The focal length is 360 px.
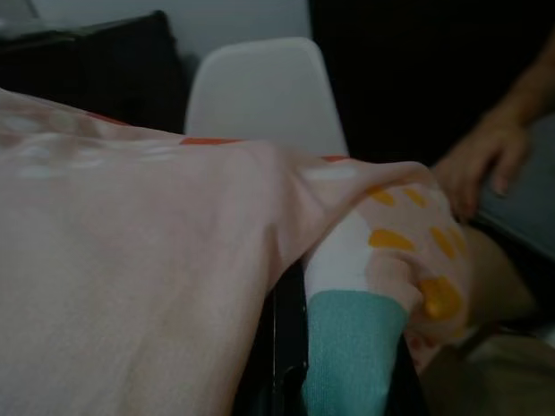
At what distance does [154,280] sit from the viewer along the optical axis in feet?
0.220

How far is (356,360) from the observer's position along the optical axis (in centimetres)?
6.0

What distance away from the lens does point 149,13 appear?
2.964 feet

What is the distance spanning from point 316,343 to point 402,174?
75mm

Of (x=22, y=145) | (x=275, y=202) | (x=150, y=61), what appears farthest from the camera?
(x=150, y=61)

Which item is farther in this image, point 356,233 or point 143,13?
point 143,13

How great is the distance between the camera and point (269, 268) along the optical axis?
7.4 centimetres

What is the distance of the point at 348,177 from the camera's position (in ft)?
0.328

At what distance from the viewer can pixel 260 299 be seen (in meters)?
0.068

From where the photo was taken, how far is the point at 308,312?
6.8 cm

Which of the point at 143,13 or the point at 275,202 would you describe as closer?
the point at 275,202

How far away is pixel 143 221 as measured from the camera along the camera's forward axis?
0.080 m

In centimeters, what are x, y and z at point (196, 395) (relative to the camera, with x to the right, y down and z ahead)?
(-1.3, 3.0, 5.7)

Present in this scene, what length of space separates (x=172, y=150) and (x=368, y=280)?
2.66 inches

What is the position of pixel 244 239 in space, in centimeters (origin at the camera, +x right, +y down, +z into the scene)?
(-0.7, 0.7, 7.6)

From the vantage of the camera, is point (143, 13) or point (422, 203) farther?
point (143, 13)

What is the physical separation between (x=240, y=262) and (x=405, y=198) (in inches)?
2.23

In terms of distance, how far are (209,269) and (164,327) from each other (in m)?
0.013

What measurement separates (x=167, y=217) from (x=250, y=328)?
32mm

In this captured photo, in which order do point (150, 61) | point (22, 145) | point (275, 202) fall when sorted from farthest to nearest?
point (150, 61) > point (22, 145) > point (275, 202)

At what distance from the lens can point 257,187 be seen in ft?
0.292

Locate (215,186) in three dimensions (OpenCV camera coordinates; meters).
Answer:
(-0.016, -0.005, 0.091)

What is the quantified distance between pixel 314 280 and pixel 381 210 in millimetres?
33
